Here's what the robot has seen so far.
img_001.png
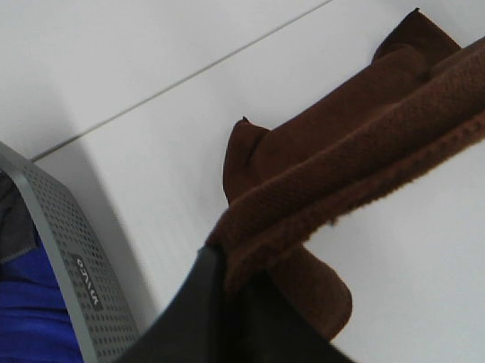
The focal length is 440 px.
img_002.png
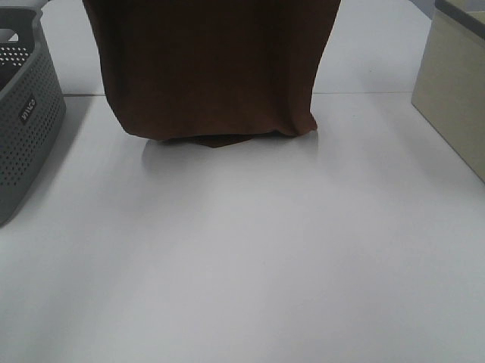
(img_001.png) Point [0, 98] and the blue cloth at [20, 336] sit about 300 mm from each other.
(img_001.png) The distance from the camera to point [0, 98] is 532 mm.
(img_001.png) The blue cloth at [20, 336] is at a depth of 380 mm.
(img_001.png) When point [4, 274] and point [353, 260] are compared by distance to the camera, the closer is point [4, 274].
